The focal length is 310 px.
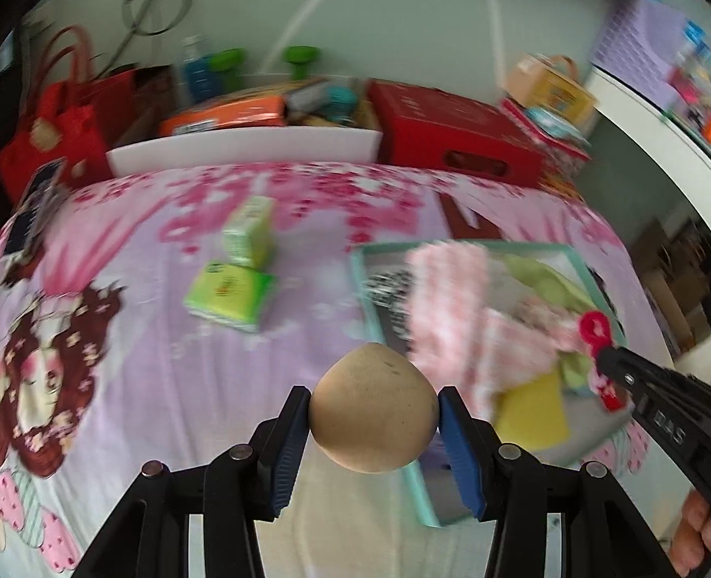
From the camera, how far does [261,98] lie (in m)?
0.348

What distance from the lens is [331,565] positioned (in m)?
0.141

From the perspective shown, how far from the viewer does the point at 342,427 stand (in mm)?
102

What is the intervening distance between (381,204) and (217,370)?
0.828 feet

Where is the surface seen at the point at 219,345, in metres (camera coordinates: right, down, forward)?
(-0.109, 0.043, 0.225)

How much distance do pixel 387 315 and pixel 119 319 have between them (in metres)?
0.238

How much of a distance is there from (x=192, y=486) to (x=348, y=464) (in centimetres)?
6.0

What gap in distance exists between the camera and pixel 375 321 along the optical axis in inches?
8.94

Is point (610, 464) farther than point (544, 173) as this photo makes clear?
No

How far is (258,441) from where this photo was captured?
0.080 meters

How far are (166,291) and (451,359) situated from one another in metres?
0.244

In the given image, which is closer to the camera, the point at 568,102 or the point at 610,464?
the point at 610,464

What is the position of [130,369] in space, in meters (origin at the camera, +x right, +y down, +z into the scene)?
(-0.184, 0.060, 0.194)

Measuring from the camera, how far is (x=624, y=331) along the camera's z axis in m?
0.298

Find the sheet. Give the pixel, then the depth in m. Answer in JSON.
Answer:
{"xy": [138, 372], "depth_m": 0.195}

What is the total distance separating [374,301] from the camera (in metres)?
0.232

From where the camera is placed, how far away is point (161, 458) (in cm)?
16.2

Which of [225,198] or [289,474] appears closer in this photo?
[289,474]

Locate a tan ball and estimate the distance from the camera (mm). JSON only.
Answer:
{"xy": [373, 409], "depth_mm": 103}
